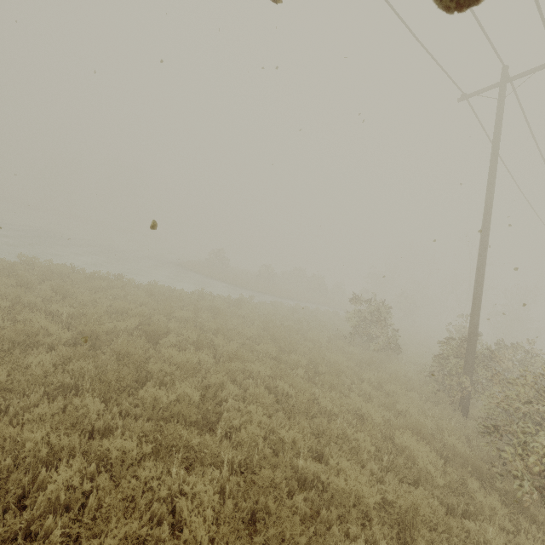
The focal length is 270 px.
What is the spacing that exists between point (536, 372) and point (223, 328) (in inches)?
441

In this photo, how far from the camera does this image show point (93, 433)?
172 inches

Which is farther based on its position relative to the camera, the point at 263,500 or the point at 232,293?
the point at 232,293

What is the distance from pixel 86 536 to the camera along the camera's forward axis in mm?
2555

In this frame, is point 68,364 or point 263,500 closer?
point 263,500

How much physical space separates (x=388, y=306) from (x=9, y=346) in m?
13.6

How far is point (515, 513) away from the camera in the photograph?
15.7 feet

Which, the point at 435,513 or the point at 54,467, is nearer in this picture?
the point at 54,467

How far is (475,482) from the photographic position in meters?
5.08

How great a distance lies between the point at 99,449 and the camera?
3.53m

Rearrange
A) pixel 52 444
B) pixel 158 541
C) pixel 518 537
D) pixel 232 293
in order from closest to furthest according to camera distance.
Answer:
pixel 158 541
pixel 52 444
pixel 518 537
pixel 232 293

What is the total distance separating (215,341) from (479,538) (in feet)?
21.8

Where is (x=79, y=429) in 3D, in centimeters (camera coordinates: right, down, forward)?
(-276, 225, 390)

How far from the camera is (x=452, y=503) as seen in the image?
15.6 feet

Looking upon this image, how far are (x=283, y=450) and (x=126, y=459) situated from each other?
2.39m

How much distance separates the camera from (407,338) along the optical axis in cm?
2014

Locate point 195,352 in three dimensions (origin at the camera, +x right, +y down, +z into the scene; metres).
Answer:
(-2.07, 2.16, 7.30)

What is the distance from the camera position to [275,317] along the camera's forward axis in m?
14.1

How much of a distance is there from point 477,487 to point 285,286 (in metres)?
28.2

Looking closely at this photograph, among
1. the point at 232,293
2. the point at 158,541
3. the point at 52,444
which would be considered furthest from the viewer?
the point at 232,293

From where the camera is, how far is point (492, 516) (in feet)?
15.1
